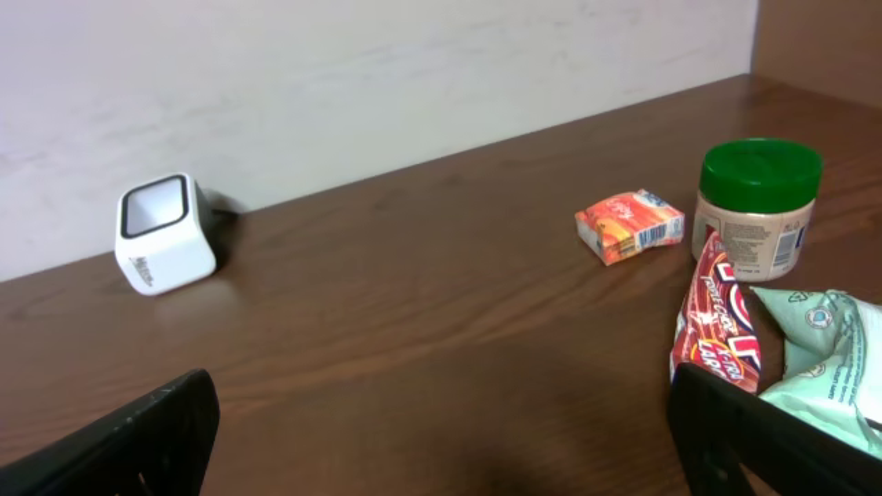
### How far should the end effector advance along its axis to be level with the pale green packet, in cm? Digits only.
9.1

### Relative to the TCP, is the pale green packet off to the right?
Yes.

